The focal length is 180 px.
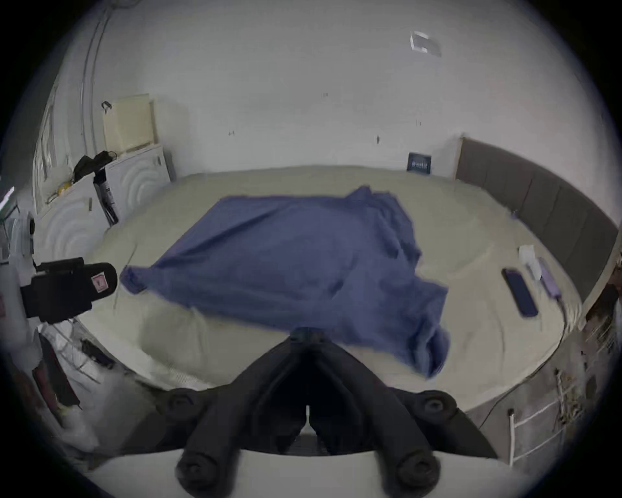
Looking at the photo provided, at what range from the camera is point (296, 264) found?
339 mm

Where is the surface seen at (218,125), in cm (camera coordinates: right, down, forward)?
(-65.0, -86.9, 100.2)

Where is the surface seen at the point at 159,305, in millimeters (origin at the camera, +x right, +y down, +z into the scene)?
(-293, 108, 266)

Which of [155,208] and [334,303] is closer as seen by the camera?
[334,303]

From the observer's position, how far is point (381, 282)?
0.29 metres

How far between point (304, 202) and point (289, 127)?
792mm

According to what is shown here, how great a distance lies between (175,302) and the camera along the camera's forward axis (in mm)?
272

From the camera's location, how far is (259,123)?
3.253 ft

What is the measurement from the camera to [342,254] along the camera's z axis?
0.35 m

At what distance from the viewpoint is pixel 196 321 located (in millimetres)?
247

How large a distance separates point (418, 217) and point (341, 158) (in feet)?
2.62

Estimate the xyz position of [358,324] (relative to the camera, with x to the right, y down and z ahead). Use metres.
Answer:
(0.066, 0.104, 0.236)

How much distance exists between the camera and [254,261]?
0.35m

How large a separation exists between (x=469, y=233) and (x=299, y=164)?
1.05m

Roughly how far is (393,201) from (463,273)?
0.30 metres

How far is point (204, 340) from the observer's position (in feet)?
0.73

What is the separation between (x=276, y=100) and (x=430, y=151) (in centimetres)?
106.3

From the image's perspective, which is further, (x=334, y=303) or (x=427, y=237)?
(x=427, y=237)

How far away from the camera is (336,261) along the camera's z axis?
0.34m

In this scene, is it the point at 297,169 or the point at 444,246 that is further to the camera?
the point at 297,169

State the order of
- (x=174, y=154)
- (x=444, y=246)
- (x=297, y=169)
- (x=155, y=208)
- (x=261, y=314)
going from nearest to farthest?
(x=261, y=314) → (x=444, y=246) → (x=155, y=208) → (x=297, y=169) → (x=174, y=154)

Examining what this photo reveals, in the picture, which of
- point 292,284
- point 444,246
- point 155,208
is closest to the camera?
point 292,284

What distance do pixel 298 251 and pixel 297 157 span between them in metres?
0.97
